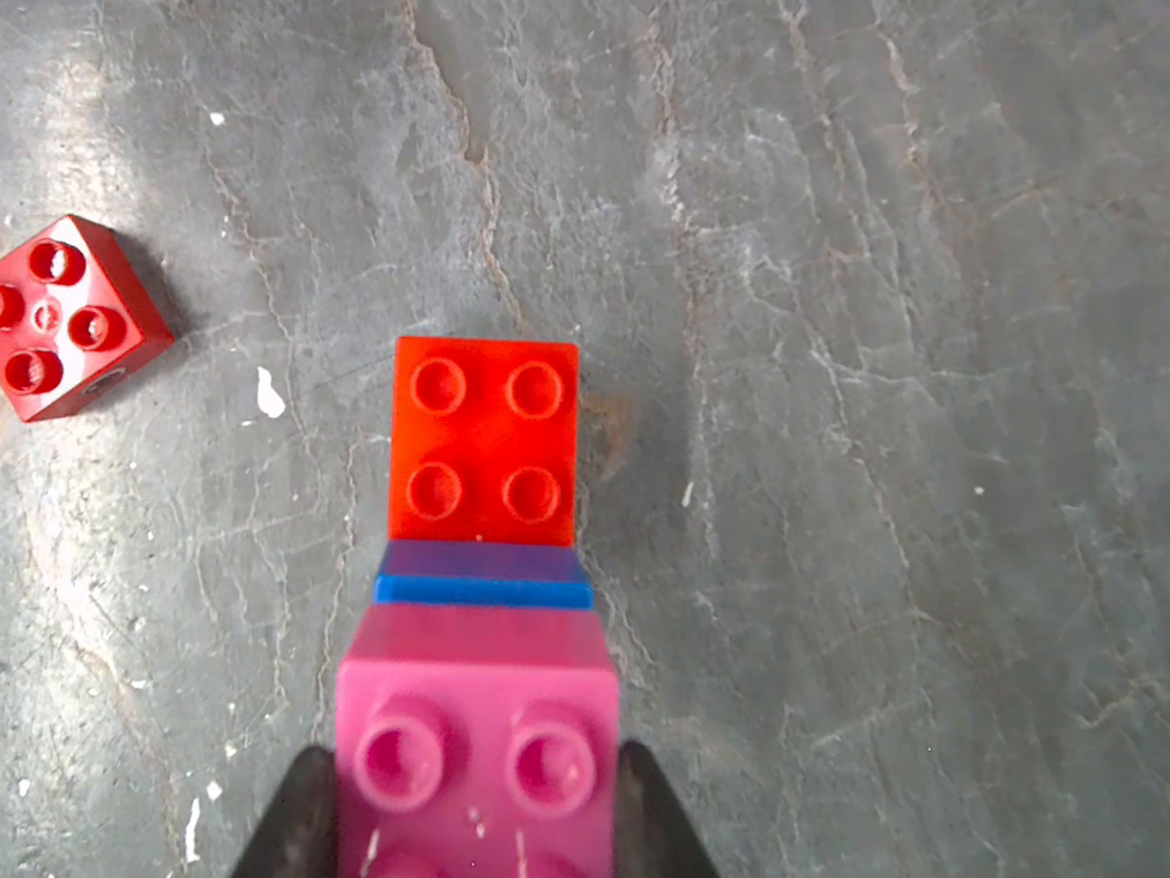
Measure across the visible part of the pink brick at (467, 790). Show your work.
Real size ≈ 3.0 cm
Edges: (340, 785), (613, 796)
Apparent size = sqrt((613 - 340)^2 + (796 - 785)^2) = 273 px
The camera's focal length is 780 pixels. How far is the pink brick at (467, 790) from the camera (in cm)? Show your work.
Depth = focal length * real size / apparent size = 780 * 3.0 / 273 = 8.6 cm
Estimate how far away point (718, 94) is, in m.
0.19
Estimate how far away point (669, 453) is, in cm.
19.0
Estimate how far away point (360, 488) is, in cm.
18.8
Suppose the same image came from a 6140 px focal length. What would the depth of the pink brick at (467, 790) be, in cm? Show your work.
Depth = focal length * real size / apparent size = 6140 * 3.0 / 273 = 67.5 cm
